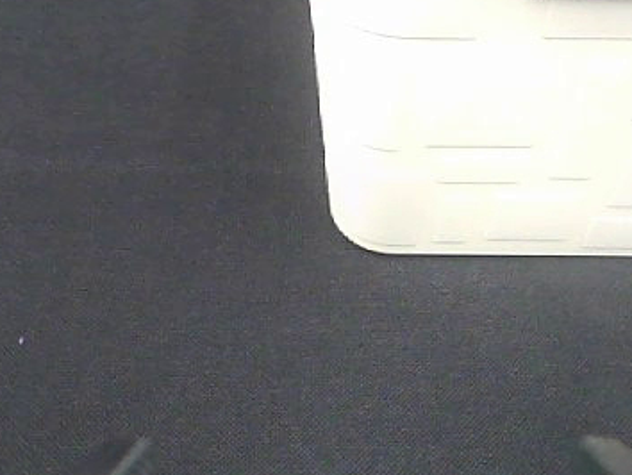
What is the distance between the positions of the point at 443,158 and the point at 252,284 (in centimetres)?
11.5

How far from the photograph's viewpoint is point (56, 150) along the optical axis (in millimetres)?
500

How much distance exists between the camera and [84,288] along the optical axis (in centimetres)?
43.9

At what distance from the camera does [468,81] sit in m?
0.353

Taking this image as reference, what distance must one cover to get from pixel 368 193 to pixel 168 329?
114 mm

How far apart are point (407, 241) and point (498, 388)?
0.284ft

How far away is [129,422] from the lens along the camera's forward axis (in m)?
0.391

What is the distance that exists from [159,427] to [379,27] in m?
0.192

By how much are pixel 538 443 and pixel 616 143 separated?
5.23 inches

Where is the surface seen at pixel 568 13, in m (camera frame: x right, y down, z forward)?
(0.092, -0.081, 0.324)

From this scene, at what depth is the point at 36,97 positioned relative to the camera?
52.8cm

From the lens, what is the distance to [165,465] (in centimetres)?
37.8

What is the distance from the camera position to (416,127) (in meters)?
0.375

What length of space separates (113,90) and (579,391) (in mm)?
313

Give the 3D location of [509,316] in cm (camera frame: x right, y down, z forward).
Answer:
(9.3, 3.8, 42.3)

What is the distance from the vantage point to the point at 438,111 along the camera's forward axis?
367 mm

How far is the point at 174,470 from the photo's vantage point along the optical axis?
37.6 centimetres

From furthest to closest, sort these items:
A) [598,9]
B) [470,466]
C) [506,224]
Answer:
[506,224]
[470,466]
[598,9]

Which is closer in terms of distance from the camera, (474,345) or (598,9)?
(598,9)

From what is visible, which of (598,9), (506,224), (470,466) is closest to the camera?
(598,9)

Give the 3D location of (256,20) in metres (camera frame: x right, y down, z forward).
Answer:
(-0.037, -0.136, 0.571)

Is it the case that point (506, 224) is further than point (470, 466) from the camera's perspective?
Yes
